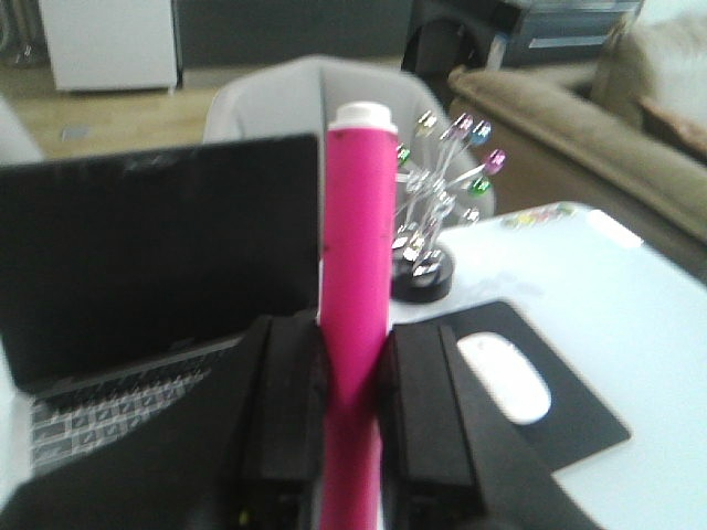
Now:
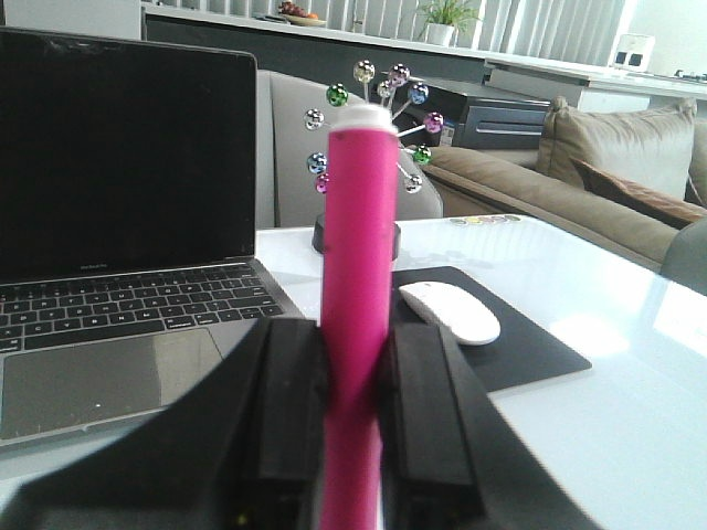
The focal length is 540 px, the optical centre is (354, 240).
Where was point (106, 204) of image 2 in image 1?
[187, 292]
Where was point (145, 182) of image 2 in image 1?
[219, 268]
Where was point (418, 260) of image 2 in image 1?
[469, 290]
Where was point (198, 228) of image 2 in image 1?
[268, 295]
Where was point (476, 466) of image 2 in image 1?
on the gripper
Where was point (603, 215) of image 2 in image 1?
[659, 169]
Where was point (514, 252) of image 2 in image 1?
[564, 267]
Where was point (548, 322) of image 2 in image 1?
[594, 374]
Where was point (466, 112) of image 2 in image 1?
[519, 25]
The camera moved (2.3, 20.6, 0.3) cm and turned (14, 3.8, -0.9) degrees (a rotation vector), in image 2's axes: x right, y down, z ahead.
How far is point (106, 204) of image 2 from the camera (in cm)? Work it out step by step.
In image 1: (187, 292)
Lens distortion: small
Corrected for the turn = (187, 292) rotated by (-14, -3.8, 0.9) degrees = (134, 431)
Shift in y = 431 - 204 = 227 px
Pixels from centre = 431 - 240 = 191 px
Depth = (focal length * move down - pixels from centre * move ahead) / shift = (540 * 20.6 - 191 * 0.3) / 227 = (11124 - 57.3) / 227 = 11066.7 / 227 = 48.8 cm
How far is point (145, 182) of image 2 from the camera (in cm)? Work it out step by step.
In image 1: (219, 268)
Lens distortion: small
Corrected for the turn = (219, 268) rotated by (-14, -3.8, 0.9) degrees = (172, 404)
Shift in y = 404 - 182 = 222 px
Pixels from centre = 404 - 240 = 164 px
Depth = (focal length * move down - pixels from centre * move ahead) / shift = (540 * 20.6 - 164 * 0.3) / 222 = (11124 - 49.2) / 222 = 11074.8 / 222 = 49.9 cm
